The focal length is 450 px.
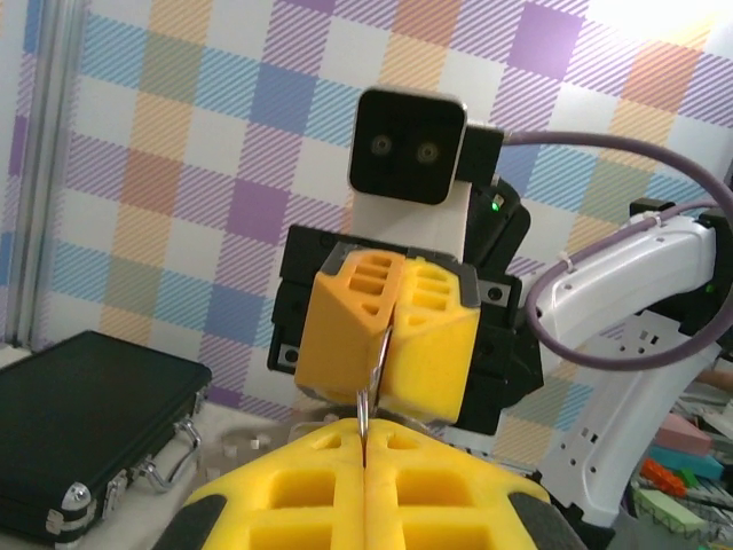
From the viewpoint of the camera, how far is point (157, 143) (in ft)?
2.310

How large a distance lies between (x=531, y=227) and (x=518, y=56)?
255mm

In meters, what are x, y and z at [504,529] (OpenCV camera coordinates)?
(0.018, 0.032, 0.056)

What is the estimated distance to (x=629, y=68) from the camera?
0.661 m

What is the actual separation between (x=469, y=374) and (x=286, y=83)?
24.39 inches

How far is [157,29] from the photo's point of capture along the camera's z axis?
2.203ft

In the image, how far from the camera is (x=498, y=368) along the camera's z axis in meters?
0.183

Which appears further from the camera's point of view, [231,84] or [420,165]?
[231,84]

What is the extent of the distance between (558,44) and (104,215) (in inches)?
29.63

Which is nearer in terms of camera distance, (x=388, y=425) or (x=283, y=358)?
(x=388, y=425)

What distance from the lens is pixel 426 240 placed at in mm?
189

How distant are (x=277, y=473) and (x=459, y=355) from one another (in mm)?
66

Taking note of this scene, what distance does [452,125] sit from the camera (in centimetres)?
16.7

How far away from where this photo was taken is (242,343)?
0.758 m

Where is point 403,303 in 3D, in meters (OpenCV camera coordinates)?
(0.012, 0.007, 0.126)

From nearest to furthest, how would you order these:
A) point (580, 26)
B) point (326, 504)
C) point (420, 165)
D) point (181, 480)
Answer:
point (326, 504), point (420, 165), point (181, 480), point (580, 26)

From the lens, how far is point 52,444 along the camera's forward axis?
16.87 inches
